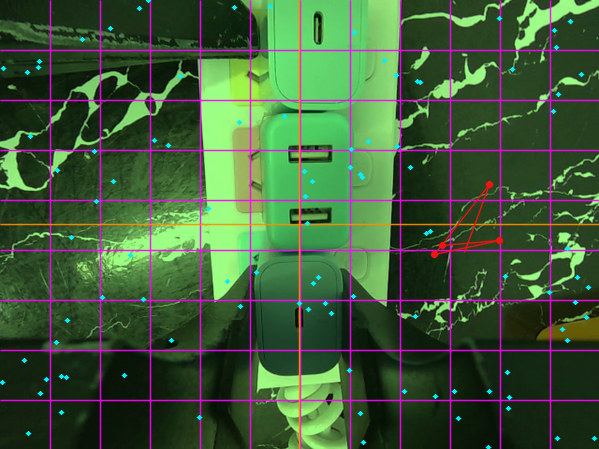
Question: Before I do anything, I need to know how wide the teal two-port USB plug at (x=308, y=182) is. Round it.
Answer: 3cm.

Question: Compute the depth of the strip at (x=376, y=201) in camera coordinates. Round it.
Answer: 16cm.

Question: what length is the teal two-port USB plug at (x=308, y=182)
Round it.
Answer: 4cm.

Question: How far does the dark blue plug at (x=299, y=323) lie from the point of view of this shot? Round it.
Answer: 12cm.

